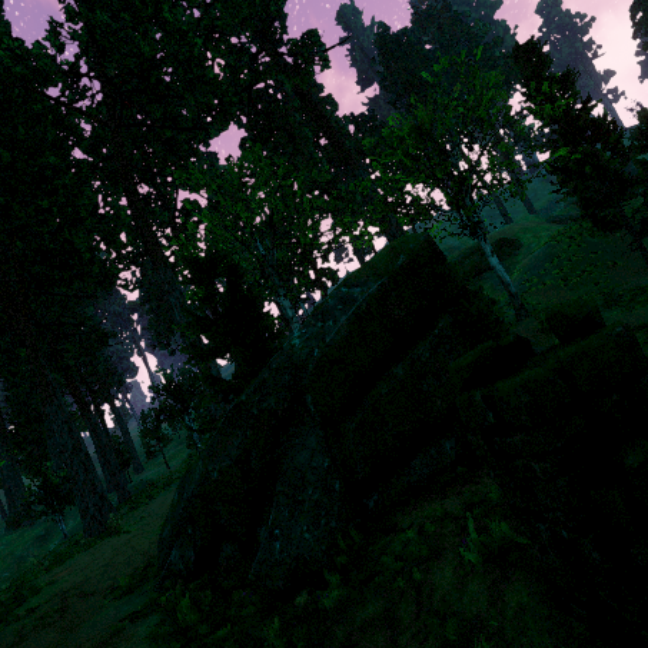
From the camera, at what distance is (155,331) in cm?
5860

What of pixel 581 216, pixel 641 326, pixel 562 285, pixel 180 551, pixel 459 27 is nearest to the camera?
pixel 180 551

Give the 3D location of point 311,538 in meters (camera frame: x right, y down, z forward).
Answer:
(-0.20, 3.39, 7.38)

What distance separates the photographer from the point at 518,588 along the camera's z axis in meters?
4.22

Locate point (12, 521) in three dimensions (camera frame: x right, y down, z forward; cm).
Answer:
(-3214, 2023, 4846)

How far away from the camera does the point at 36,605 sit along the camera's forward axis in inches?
478

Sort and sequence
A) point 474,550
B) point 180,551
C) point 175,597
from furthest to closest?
point 180,551 → point 175,597 → point 474,550

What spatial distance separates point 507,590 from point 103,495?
75.4ft

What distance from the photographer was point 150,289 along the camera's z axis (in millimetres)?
59598

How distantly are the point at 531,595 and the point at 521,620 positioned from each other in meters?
0.21

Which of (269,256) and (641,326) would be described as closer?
(641,326)

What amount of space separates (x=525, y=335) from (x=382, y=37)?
5700 cm

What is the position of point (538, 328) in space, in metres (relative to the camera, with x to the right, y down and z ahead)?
(6.19, 0.09, 13.10)

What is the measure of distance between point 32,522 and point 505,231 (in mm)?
51692

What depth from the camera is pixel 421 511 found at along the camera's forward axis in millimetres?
7102

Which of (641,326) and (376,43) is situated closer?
(641,326)

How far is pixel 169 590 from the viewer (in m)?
8.06

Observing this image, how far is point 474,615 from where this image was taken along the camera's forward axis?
4.44 m

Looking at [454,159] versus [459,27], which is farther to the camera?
[459,27]

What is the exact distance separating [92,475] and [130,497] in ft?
16.3

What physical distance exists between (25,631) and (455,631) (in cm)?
1116

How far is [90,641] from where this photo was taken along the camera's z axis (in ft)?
26.1

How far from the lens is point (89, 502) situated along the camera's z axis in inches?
776
